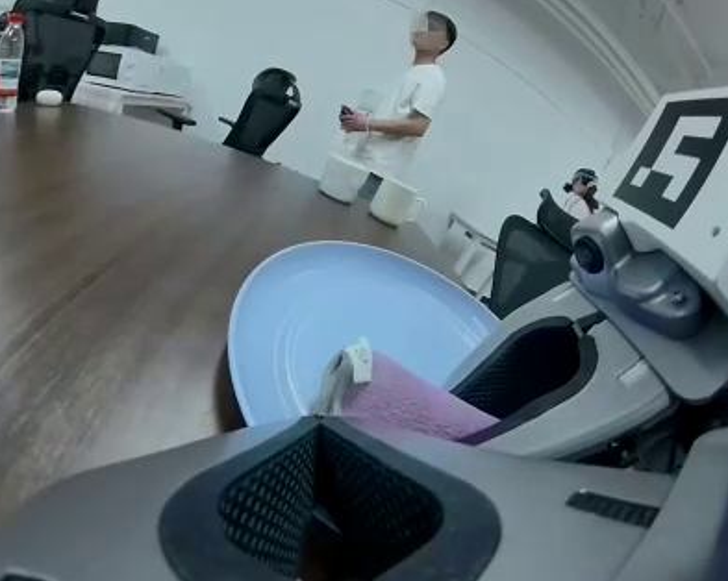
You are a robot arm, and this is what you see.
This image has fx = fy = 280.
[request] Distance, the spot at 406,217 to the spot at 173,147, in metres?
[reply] About 0.546 metres.
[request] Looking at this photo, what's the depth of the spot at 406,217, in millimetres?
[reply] About 660 millimetres.
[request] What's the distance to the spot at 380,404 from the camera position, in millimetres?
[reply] About 118 millimetres.
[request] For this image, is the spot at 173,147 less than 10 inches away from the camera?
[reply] No.
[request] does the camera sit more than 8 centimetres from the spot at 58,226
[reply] Yes.
